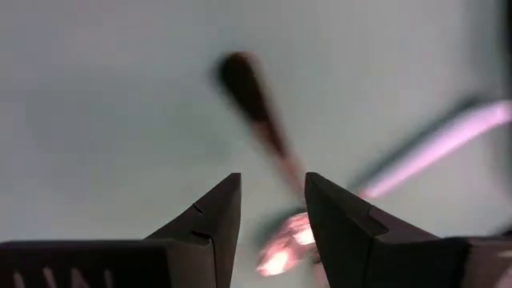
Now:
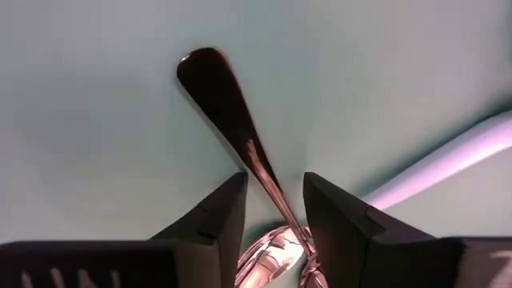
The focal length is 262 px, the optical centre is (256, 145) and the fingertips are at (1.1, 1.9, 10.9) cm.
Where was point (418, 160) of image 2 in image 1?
[404, 150]
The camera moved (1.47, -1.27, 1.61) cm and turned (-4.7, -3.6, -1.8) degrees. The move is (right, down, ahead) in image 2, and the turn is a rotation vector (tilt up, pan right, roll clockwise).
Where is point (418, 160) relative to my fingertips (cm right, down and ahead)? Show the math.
Same point in image 1: (404, 150)
Lens distortion: small
Without the rotation = (404, 150) rotated by (4.7, 3.6, 1.8) degrees = (427, 133)
Shift in y = 133 - 160 = -27 px
Pixels from centre = 133 - 145 = -12 px
Depth = (focal length · move down - pixels from centre · move ahead) / shift = (262 · (-1.27) - (-12) · 1.61) / (-27) = (-332.74 - (-19.32)) / (-27) = -313.42 / (-27) = 11.6 cm
Right of the camera = (x - centre x) · depth / focal length = (418 - 256) · 11.6 / 262 = 7.2 cm
Down from the camera = (y - centre y) · depth / focal length = (160 - 145) · 11.6 / 262 = 0.7 cm
From the fingertips = (right, down, depth) - fingertips = (7.2, 0.7, 11.6) - (1.1, 1.9, 10.9) = (6.1, -1.2, 0.7) cm
Between the fingers? no
